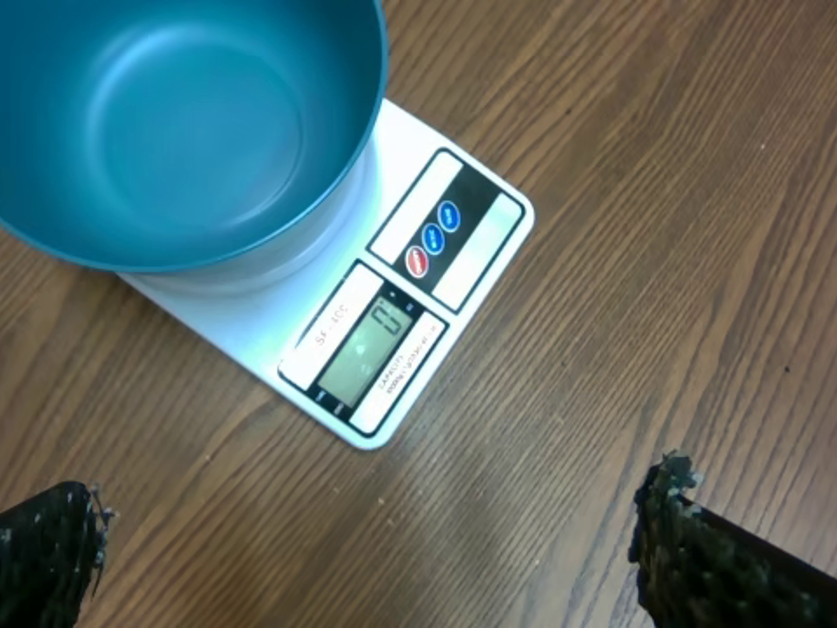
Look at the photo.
fingertip-to-blue bowl at column 152, row 122 displacement:
Left 0.104 meters, up 0.037 meters, forward 0.209 meters.
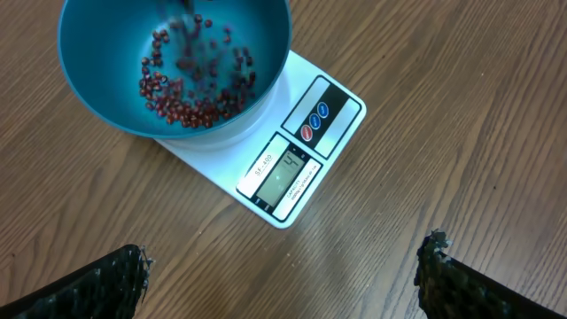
fingertip-to-blue bowl at column 107, row 27 displacement:
Left 0.147 meters, up 0.068 meters, forward 0.191 meters.
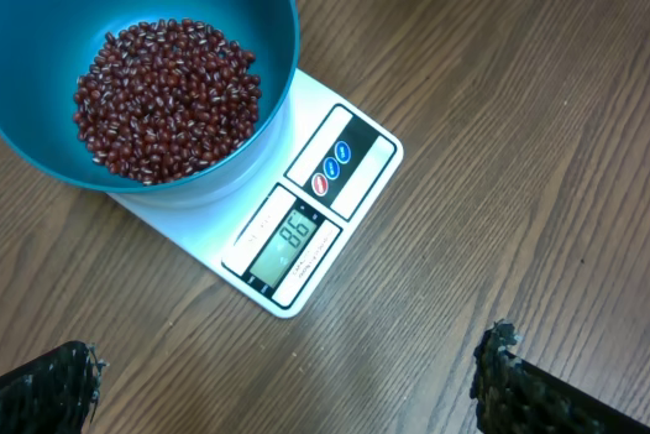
fingertip-to-bowl at column 36, row 36 displacement:
Left 0.148 meters, up 0.068 meters, forward 0.185 meters.
